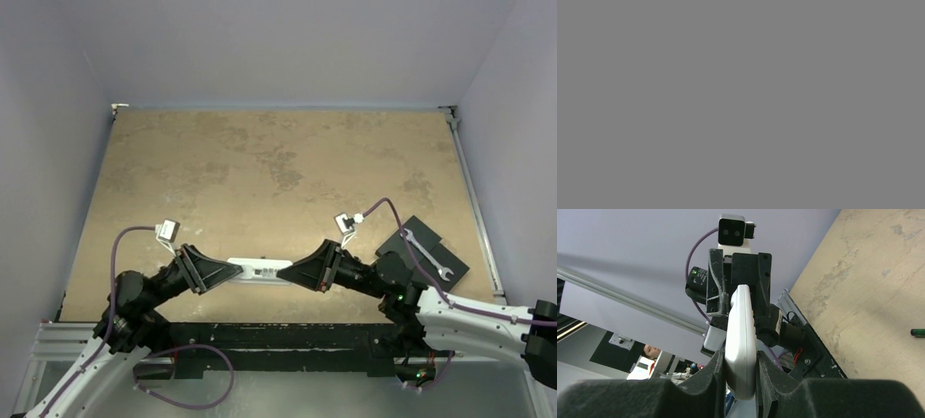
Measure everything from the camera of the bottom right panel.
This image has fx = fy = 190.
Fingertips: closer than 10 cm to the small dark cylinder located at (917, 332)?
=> nope
